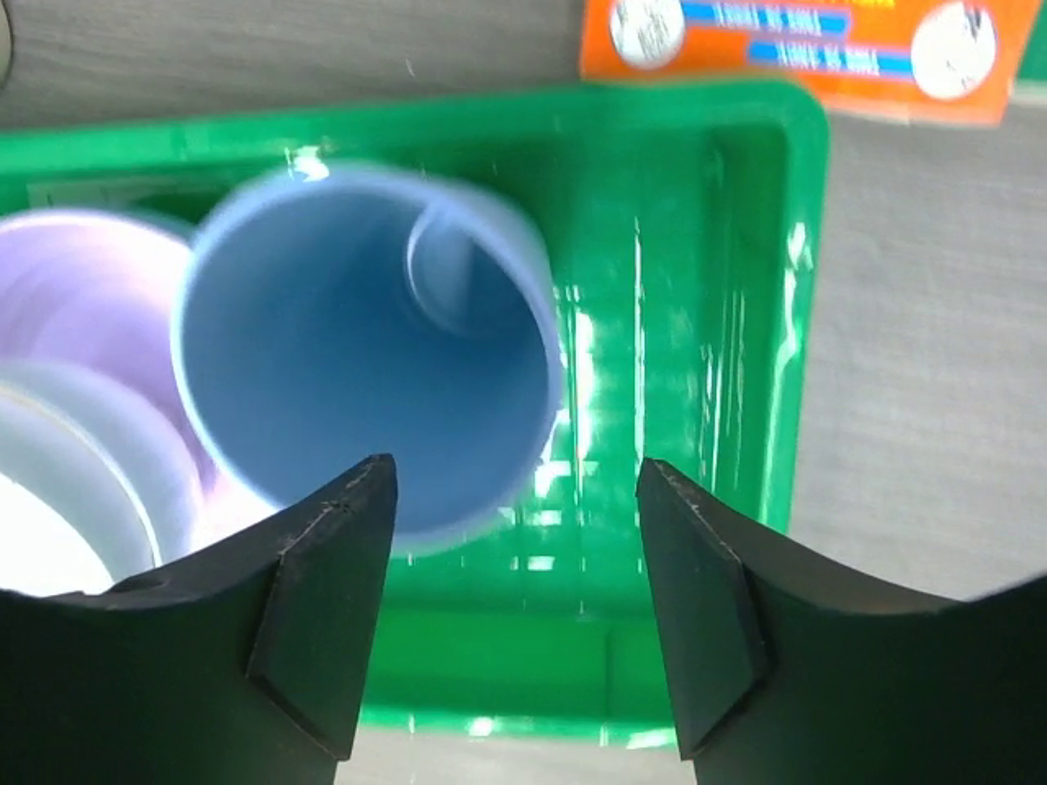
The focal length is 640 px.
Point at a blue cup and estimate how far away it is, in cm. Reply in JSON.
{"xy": [365, 311], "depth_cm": 22.1}
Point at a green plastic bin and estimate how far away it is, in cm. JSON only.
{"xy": [674, 197], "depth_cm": 23.6}
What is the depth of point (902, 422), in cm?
26.0
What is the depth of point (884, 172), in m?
0.227
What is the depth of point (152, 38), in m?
0.239
